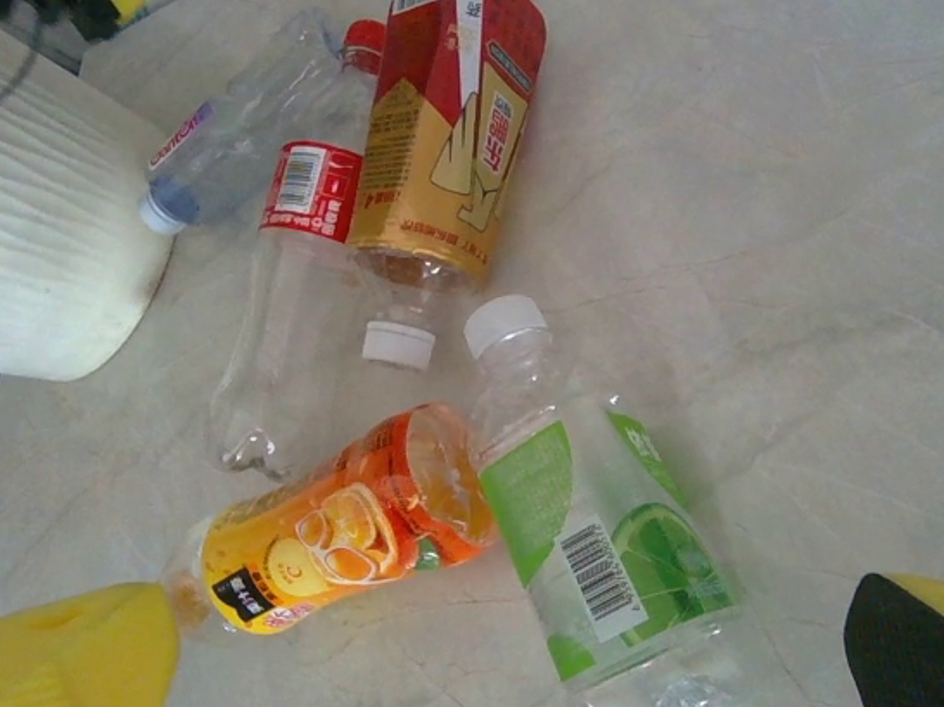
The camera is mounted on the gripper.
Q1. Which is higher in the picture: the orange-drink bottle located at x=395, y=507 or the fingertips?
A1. In the picture, the orange-drink bottle located at x=395, y=507 appears higher than the fingertips.

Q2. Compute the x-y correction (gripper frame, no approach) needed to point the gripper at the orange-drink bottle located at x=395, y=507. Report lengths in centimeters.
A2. Shift 4.0 centimeters left and 8.5 centimeters down.

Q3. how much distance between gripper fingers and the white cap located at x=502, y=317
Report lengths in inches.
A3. 7.2 inches, roughly.

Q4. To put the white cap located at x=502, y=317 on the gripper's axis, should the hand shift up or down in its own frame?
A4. Move the gripper down.

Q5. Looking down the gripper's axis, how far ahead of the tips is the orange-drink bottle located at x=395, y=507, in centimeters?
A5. About 12.9 centimeters, forward only.

